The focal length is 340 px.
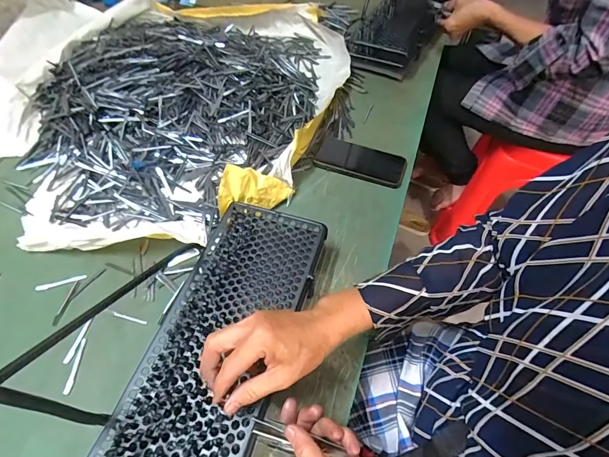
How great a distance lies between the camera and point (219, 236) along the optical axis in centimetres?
46.9

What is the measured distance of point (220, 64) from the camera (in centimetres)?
71.8

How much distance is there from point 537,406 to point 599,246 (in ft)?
0.41

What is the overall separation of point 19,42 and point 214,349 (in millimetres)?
1020

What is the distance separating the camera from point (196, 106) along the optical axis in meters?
0.69

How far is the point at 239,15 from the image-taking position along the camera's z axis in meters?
0.91

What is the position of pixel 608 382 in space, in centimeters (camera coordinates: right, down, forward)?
(19.0, 9.6, 21.2)

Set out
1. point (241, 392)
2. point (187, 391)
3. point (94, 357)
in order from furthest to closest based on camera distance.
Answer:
point (94, 357)
point (187, 391)
point (241, 392)

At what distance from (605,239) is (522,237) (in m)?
0.08

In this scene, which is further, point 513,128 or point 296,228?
point 513,128

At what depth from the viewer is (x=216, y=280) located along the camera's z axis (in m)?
0.43

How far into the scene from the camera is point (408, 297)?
350mm

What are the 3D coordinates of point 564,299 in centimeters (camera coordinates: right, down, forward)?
(19.7, 5.4, 25.8)

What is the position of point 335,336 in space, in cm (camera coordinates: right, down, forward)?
(3.0, 10.5, 33.1)

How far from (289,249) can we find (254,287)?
0.233 ft

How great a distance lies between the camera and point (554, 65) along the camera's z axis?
26.13 inches

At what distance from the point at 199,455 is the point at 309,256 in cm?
24.5

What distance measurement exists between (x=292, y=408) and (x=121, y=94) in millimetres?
659

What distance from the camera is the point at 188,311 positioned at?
0.40 meters

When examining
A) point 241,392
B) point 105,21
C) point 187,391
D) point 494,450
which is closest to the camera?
point 494,450

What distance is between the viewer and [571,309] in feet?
0.81

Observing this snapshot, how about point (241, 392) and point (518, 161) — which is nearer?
point (241, 392)

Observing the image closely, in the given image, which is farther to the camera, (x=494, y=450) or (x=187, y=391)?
(x=187, y=391)
